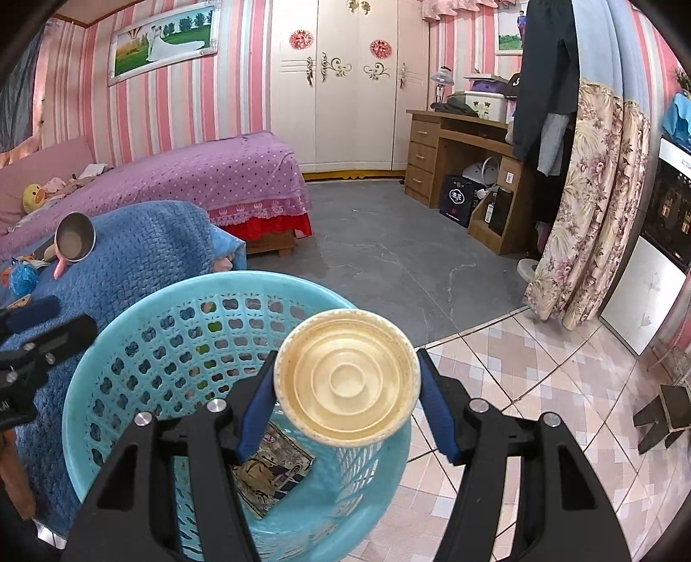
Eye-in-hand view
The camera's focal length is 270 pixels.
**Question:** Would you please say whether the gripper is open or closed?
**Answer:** The gripper is partly open, with its jaws closed around an object.

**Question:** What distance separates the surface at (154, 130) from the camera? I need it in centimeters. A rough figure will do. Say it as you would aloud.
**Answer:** one hundred ninety-five centimetres

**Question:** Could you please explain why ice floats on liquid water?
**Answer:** Ice floats because it is less dense than liquid water.

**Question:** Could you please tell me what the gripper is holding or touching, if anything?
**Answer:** The gripper is holding a round, cream-coloured object that looks like a bowl or cup seen from its base.

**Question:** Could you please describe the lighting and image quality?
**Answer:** Bright, fairly clear, with wide-angle distortion.

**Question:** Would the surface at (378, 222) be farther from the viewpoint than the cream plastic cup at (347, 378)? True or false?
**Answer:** true

